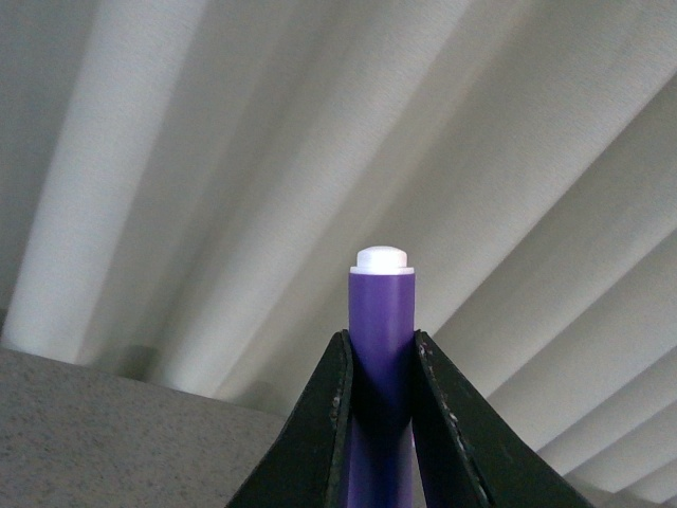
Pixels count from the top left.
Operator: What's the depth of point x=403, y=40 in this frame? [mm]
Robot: 282 mm
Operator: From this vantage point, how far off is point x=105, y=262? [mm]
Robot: 339 mm
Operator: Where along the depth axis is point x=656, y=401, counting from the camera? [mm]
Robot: 553 mm
